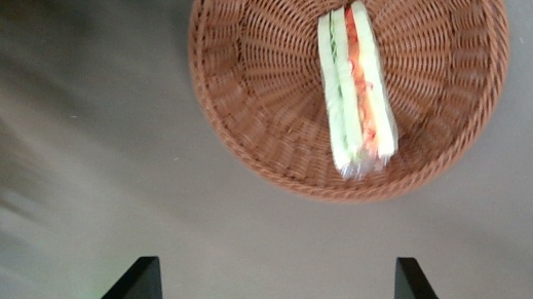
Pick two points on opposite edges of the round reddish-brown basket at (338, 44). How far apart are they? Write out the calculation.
Real size ≈ 28.9 cm
Endpoints: (189, 44), (507, 44)
Apparent size = 507 - 189 = 318 px
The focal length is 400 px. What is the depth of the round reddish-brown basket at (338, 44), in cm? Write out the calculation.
Depth = focal length * real size / apparent size = 400 * 28.9 / 318 = 36.4 cm
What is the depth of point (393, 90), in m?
0.41
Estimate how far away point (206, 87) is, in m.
0.40
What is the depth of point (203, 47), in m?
0.38
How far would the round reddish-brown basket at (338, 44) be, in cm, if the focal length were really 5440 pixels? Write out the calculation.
Depth = focal length * real size / apparent size = 5440 * 28.9 / 318 = 494.4 cm
